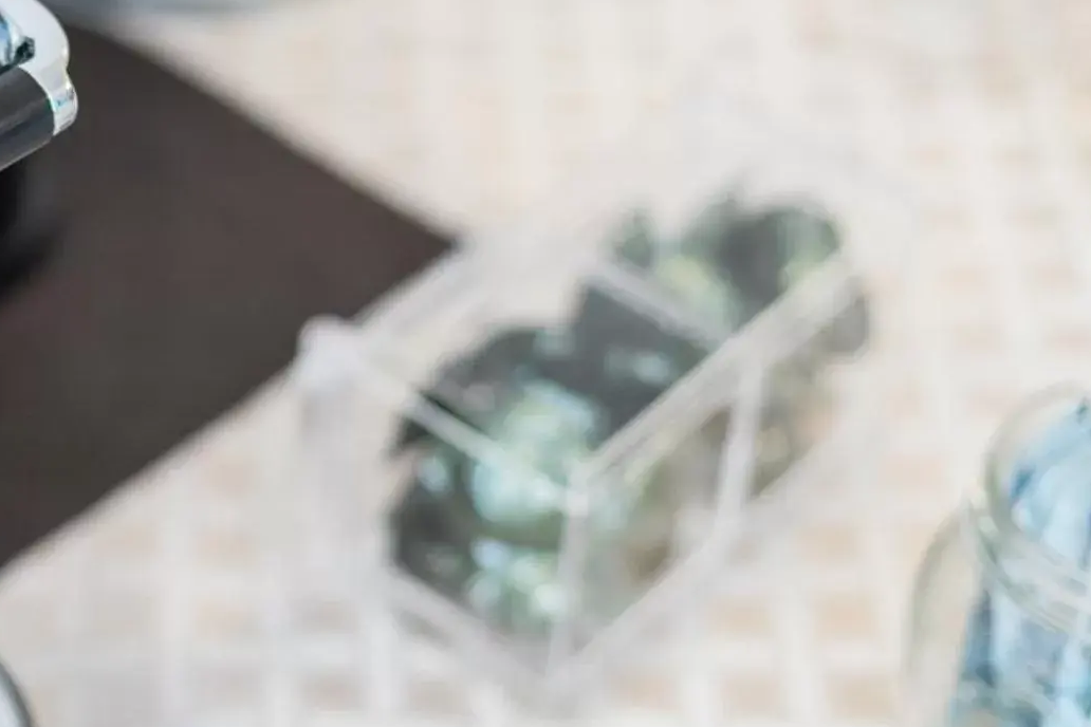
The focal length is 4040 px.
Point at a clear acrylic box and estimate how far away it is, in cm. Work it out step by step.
Location: (597, 393)
Edge pixels: (329, 584), (875, 178)
Span in pixels = √((875 − 329)² + (584 − 178)²) = 680 px
Real span ≈ 20.6 cm
Depth = focal length × real span / span in pixels = 4040 × 20.6 / 680 = 122.4 cm
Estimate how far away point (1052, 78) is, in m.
1.45
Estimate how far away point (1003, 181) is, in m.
1.40
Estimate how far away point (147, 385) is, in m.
1.32
